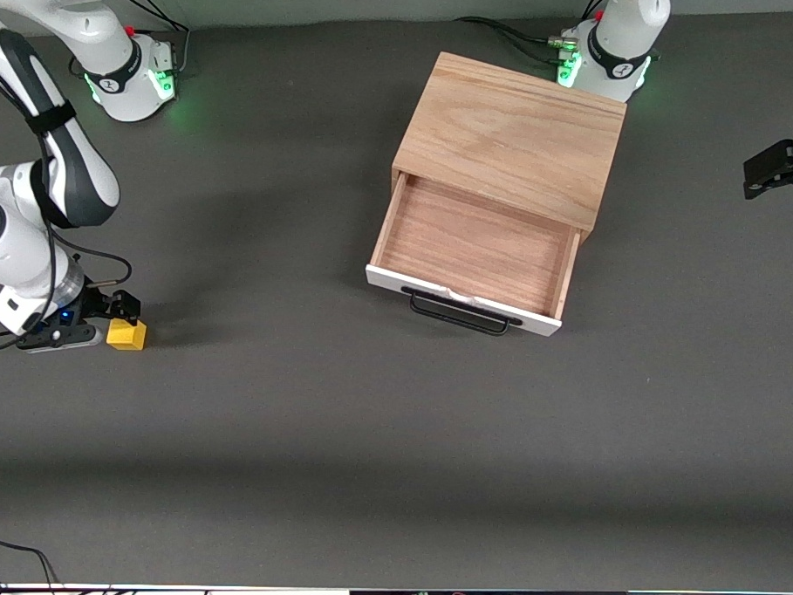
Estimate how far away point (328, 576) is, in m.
0.933
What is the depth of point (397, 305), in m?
1.091
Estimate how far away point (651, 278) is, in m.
1.087
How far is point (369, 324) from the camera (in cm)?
108.4
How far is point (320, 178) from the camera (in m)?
1.196
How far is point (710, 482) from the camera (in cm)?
95.6
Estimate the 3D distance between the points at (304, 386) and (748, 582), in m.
0.783
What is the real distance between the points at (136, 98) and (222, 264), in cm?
42.1
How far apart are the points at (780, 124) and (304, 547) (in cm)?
127.2
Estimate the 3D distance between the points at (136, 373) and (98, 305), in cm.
21.3
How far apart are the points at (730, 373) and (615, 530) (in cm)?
35.2
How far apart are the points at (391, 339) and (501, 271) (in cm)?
24.1
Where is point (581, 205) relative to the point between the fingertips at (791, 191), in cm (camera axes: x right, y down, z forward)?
-11.9, -2.2, 28.4
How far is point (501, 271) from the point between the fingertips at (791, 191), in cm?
42.5
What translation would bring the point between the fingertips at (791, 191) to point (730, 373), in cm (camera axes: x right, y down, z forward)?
18.9, 26.5, 38.6
